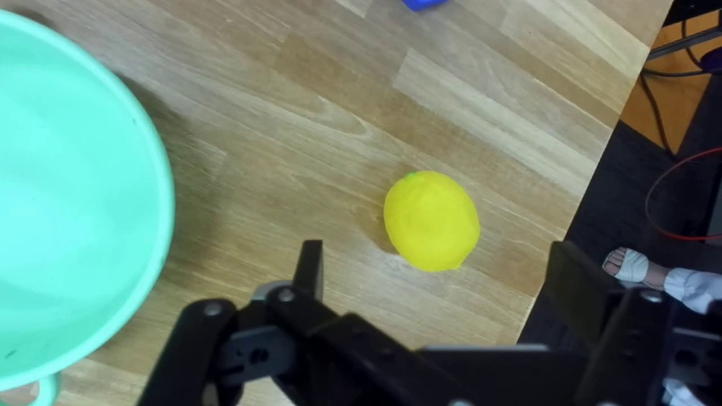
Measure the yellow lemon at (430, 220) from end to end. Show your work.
Actual span ≈ 5.6 cm
Edge pixels: (392, 187), (468, 253)
Apparent span = √((468 - 392)² + (253 - 187)²) = 101 px
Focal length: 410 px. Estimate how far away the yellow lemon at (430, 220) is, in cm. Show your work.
Depth = focal length × actual span / apparent span = 410 × 5.6 / 101 = 22.7 cm
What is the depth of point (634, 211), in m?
1.274
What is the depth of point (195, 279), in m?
0.237
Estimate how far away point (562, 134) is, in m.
0.290
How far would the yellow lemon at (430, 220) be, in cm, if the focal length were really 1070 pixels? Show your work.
Depth = focal length × actual span / apparent span = 1070 × 5.6 / 101 = 59.3 cm
